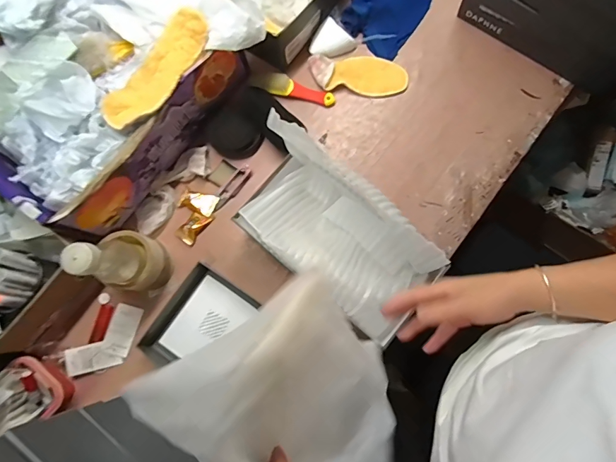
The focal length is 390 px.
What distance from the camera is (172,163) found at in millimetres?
700

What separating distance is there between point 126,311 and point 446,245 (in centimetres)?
54.3

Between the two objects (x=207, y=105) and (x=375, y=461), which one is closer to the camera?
(x=375, y=461)

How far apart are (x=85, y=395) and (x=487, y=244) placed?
72.5 cm

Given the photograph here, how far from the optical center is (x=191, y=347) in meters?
0.659

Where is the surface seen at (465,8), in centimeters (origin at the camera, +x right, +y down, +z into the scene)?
(28.9, -40.6, 69.9)

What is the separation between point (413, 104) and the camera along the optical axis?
0.705 m

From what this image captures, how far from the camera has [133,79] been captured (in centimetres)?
60.2

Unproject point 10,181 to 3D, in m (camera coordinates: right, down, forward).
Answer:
(-0.408, -0.069, 0.579)

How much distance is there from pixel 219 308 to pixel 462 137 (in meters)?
0.511

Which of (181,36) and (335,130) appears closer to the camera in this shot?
(181,36)

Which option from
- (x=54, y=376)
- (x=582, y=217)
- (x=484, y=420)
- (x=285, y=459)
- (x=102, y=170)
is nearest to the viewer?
(x=484, y=420)

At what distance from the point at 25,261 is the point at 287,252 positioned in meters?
0.371

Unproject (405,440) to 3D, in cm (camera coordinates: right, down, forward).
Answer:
(28.3, 60.6, 112.0)

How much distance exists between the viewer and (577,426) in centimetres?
24.3

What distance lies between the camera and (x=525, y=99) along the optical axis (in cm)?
68.3

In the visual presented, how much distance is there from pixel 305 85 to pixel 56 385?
2.065ft

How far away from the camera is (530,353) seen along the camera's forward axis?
0.358 metres

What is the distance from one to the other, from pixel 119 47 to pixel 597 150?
112.1cm

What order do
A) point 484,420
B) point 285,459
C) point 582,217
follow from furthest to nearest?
1. point 582,217
2. point 285,459
3. point 484,420

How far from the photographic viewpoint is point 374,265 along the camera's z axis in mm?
588

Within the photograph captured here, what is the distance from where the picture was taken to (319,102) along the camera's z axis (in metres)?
0.716
